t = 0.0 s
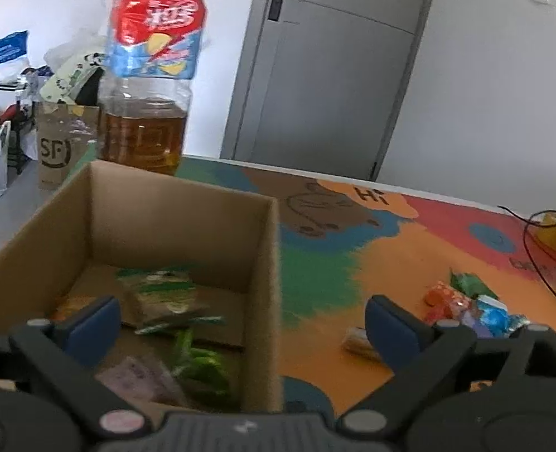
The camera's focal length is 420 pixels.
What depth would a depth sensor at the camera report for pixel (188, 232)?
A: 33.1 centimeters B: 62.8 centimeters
A
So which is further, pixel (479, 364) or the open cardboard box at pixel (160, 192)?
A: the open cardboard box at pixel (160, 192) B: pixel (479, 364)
A
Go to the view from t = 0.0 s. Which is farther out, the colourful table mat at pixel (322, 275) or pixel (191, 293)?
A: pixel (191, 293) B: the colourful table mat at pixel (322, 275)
B
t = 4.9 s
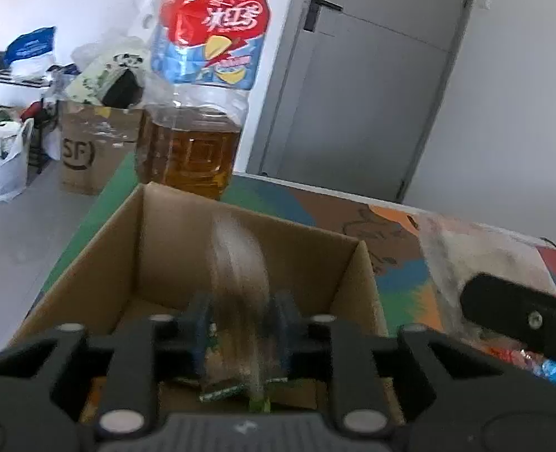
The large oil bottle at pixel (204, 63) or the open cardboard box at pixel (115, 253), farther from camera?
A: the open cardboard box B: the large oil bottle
B
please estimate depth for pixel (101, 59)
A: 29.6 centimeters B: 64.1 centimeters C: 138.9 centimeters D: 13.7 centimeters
C
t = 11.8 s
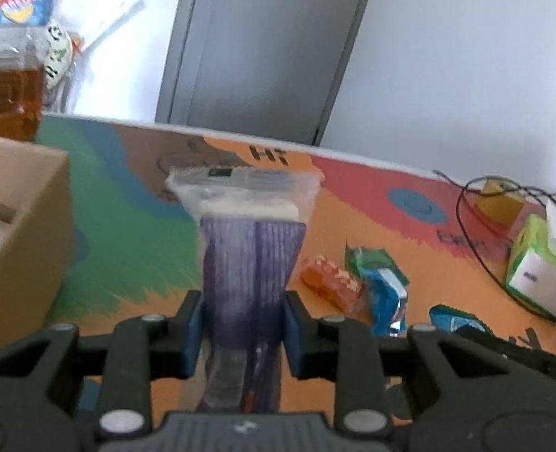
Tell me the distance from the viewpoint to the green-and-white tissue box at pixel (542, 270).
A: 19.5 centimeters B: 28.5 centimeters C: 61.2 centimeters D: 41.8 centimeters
D
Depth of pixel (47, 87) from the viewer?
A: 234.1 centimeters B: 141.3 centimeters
B
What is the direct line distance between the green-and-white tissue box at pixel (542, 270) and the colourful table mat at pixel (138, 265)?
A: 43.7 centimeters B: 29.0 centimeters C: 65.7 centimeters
A
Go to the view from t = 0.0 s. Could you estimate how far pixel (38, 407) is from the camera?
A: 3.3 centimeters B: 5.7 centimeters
B
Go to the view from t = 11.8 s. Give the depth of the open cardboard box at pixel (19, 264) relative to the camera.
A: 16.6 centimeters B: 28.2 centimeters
A
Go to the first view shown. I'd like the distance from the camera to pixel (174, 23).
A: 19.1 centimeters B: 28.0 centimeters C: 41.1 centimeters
C
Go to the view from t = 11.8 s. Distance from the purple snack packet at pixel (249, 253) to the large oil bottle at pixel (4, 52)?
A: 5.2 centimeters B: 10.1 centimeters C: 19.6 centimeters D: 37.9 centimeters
D
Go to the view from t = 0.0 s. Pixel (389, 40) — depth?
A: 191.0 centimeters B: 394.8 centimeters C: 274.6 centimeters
A
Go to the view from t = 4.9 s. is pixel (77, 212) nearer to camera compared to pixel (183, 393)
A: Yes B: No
B
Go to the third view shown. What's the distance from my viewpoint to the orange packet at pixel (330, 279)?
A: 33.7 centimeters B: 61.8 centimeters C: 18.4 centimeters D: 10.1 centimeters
A
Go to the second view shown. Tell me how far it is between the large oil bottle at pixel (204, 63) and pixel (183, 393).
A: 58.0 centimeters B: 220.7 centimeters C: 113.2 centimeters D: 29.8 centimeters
D
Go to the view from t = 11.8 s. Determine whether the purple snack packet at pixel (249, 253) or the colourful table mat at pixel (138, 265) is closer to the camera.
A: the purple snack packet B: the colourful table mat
A
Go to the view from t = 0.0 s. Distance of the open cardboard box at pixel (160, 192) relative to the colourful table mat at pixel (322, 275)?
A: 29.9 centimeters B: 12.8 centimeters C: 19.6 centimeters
C
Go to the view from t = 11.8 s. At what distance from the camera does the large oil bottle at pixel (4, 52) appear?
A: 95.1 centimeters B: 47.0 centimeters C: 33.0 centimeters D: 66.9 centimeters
C
